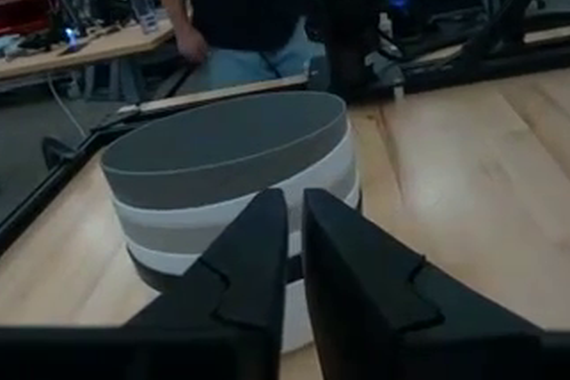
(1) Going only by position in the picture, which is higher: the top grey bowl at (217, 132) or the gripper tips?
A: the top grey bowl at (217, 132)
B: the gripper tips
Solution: A
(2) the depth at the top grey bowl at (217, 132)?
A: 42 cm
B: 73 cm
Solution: A
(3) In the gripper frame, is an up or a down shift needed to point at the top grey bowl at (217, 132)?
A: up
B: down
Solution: B
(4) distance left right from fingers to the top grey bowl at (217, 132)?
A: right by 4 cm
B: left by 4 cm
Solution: B
